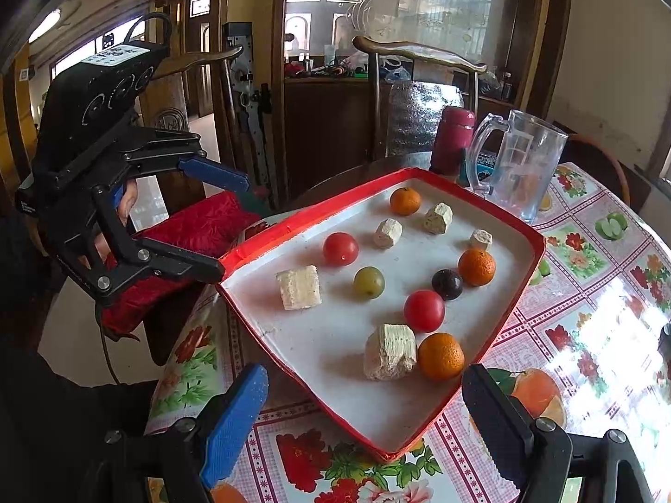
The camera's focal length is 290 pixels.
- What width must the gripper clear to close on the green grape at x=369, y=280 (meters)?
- It measures about 0.026 meters.
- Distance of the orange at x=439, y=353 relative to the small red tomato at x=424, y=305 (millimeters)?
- Just about 44 millimeters.
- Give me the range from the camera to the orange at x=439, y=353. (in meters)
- Maybe 0.177 meters.
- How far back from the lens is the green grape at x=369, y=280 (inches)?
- Approximately 9.0 inches.
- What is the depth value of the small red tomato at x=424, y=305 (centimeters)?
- 20.9 centimeters from the camera.
